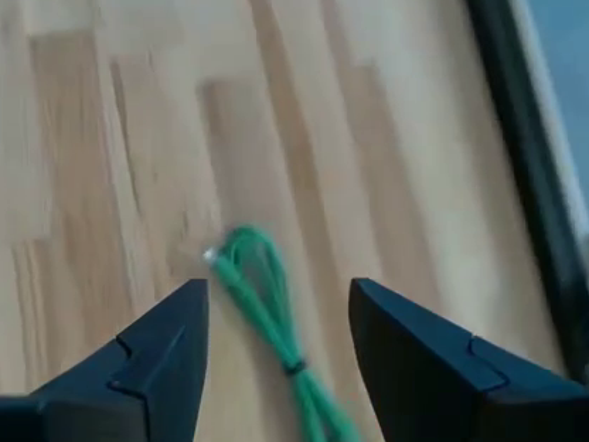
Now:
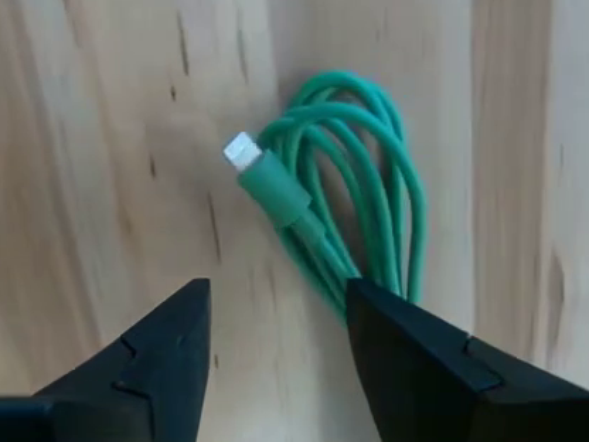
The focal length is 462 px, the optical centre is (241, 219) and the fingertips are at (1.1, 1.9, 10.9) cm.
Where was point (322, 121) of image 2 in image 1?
[243, 241]
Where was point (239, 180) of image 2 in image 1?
[213, 268]
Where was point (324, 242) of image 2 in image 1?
[251, 298]
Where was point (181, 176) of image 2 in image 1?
[184, 273]
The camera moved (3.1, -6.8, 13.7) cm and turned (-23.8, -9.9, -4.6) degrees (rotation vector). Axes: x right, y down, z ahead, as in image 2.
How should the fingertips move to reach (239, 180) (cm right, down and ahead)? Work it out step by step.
Match in image 1: (213, 268)
Lens distortion: small
Without the rotation = (213, 268) rotated by (23.8, 9.9, 4.6) degrees = (299, 71)
Shift in y = 71 − 180 = -109 px
Pixels from centre = 71 − 219 = -148 px
Depth = (focal length × move down − pixels from centre × move ahead) / shift = (462 × (-6.8) − (-148) × 13.7) / (-109) = (-3141.6 − (-2027.6)) / (-109) = -1114 / (-109) = 10.2 cm
Right of the camera = (x − centre x) × depth / focal length = (239 − 241) × 10.2 / 462 = 0.0 cm
Down from the camera = (y − centre y) × depth / focal length = (180 − 219) × 10.2 / 462 = -0.9 cm
Offset = (right, down, depth) − fingertips = (0.0, -0.9, 10.2) − (1.1, 1.9, 10.9) = (-1.1, -2.8, -0.7) cm
Between the fingers? no
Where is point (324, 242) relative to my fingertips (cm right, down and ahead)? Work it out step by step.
Match in image 1: (251, 298)
Lens distortion: small
Without the rotation = (251, 298) rotated by (23.8, 9.9, 4.6) degrees = (335, 106)
Shift in y = 106 − 242 = -136 px
Pixels from centre = 106 − 219 = -113 px
Depth = (focal length × move down − pixels from centre × move ahead) / shift = (462 × (-6.8) − (-113) × 13.7) / (-136) = (-3141.6 − (-1548.1)) / (-136) = -1593.5 / (-136) = 11.7 cm
Right of the camera = (x − centre x) × depth / focal length = (324 − 241) × 11.7 / 462 = 2.1 cm
Down from the camera = (y − centre y) × depth / focal length = (242 − 219) × 11.7 / 462 = 0.6 cm
Offset = (right, down, depth) − fingertips = (2.1, 0.6, 11.7) − (1.1, 1.9, 10.9) = (1.0, -1.3, 0.8) cm
Between the fingers? maybe
